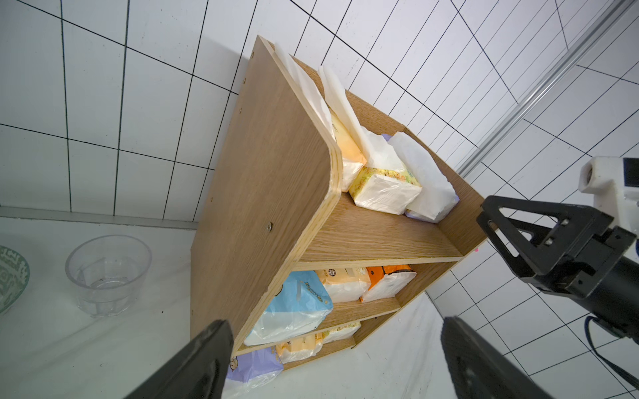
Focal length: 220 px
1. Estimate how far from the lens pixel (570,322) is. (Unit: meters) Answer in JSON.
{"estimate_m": 0.604}
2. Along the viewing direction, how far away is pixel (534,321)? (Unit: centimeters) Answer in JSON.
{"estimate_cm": 65.8}
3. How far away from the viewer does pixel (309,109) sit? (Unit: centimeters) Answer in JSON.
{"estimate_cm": 17.6}
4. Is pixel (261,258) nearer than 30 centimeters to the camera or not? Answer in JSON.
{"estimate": true}
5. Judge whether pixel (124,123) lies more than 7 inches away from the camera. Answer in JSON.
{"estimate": true}
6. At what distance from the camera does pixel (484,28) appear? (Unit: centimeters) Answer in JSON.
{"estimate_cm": 50.7}
